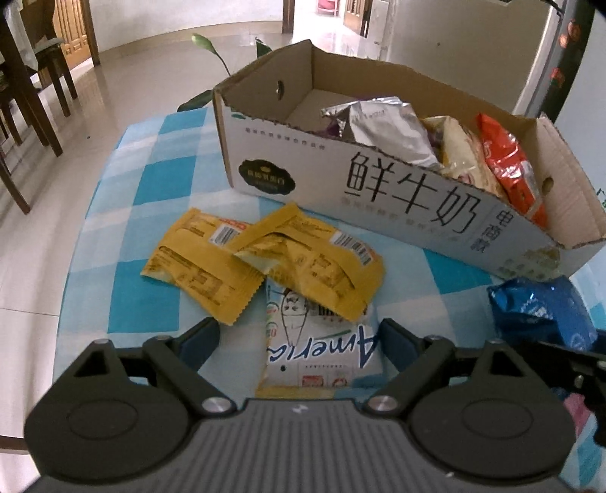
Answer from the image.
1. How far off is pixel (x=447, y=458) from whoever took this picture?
Roughly 38 mm.
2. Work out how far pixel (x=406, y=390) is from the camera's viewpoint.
64 mm.
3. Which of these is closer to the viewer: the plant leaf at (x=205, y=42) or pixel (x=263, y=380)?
Pixel (x=263, y=380) is the nearer one.
